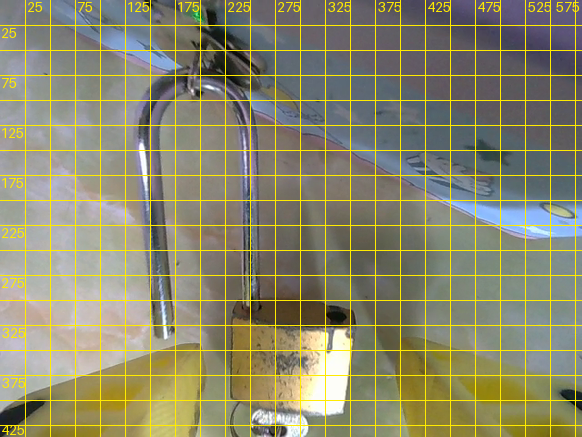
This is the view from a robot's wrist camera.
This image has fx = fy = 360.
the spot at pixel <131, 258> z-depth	0.111 metres.
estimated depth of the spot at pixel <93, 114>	0.117 metres.
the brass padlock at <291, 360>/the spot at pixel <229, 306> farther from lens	The spot at pixel <229, 306>.
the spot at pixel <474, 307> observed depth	0.093 metres.
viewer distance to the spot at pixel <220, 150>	0.109 metres.
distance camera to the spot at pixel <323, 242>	0.101 metres.
